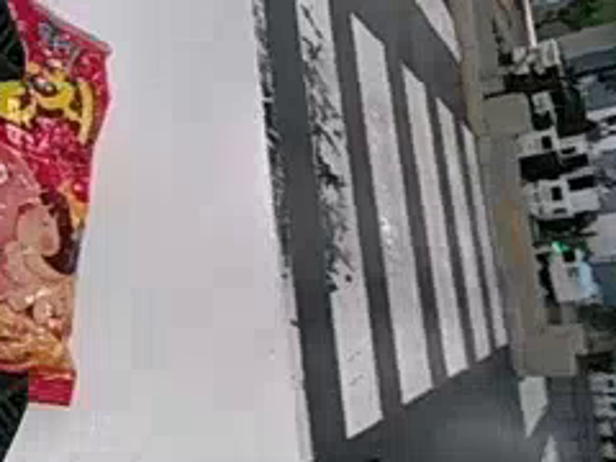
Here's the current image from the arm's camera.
which of pixel <594, 216> and pixel <504, 386> does the camera see from farther away
Reply in plain English. Pixel <594, 216>, I'd say.
Pixel <504, 386> from pixel <594, 358>, distance? Reply in plain English. About 8.48 m, straight-line.
Estimate the distance from the camera to pixel <116, 306>. Reply in plain English. Approximately 0.37 m.
the depth at pixel <399, 275>? Reply in plain English. 3.32 m from the camera.
